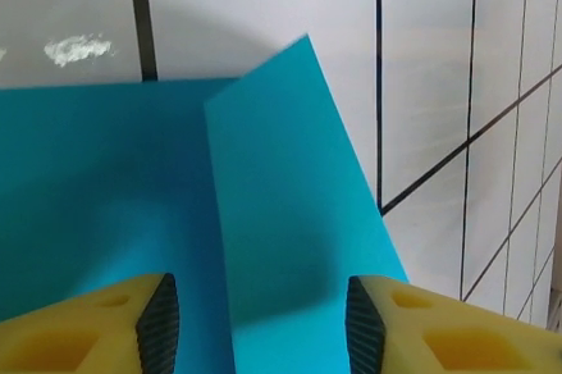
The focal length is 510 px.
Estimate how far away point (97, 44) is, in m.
0.10
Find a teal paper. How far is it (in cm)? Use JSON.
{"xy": [301, 224], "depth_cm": 10.1}
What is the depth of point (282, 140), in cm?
10.4
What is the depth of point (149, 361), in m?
0.07
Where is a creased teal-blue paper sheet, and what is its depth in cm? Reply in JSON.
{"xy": [48, 194], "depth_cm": 9.0}
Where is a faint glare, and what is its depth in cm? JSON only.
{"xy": [73, 49], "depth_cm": 9.1}
